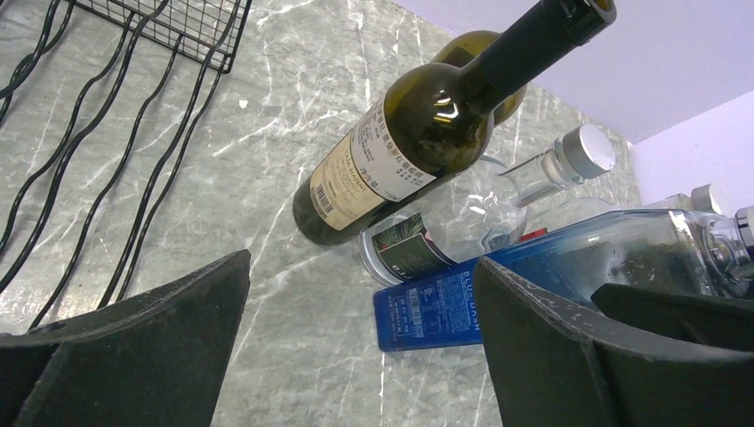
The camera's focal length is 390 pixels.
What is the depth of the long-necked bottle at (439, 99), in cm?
23.8
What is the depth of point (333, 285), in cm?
37.6
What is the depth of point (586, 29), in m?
0.167
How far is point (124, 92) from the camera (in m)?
0.334
